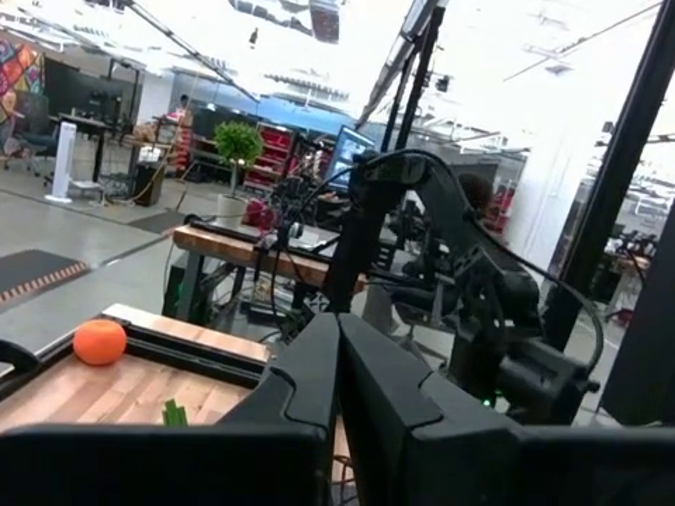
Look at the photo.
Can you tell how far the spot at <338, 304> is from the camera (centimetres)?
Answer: 73
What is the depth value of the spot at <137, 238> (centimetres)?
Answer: 436
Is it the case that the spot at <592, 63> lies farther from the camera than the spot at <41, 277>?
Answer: Yes
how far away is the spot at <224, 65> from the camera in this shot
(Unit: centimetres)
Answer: 523
